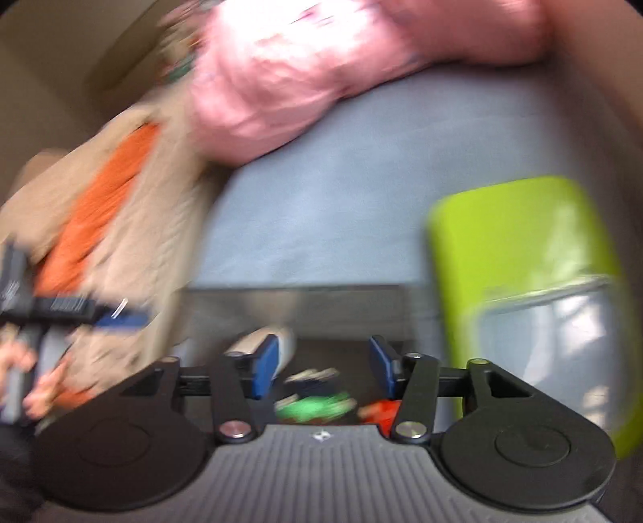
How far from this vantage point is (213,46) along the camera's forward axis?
47.8cm

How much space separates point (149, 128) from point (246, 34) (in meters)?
0.506

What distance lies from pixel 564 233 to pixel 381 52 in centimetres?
51.0

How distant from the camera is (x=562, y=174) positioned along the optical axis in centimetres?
29.2

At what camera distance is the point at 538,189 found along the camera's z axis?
27.9cm

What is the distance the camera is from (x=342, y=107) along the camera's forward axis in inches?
22.44

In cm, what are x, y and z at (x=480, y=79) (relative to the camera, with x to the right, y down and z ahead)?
(31.1, -38.2, 43.6)

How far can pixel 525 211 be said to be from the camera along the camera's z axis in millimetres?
278

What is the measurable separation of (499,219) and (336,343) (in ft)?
0.793

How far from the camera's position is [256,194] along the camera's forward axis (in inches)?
21.57

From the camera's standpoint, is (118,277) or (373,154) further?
(118,277)

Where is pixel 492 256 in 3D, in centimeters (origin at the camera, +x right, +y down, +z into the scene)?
(17.8, -1.7, 27.8)

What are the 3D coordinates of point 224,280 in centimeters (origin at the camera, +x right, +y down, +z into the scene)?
(-16.5, 1.2, 48.3)

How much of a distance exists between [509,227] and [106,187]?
885 millimetres

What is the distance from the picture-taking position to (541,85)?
363 mm

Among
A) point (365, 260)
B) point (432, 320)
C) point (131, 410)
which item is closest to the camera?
point (131, 410)

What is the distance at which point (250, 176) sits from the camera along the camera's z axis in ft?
1.922

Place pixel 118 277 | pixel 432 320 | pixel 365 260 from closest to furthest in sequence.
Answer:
pixel 432 320 → pixel 365 260 → pixel 118 277

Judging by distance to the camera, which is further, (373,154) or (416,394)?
(373,154)

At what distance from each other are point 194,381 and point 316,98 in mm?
586

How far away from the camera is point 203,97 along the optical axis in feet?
1.772

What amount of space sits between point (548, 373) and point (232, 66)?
67.5 cm

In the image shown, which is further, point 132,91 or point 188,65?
point 132,91
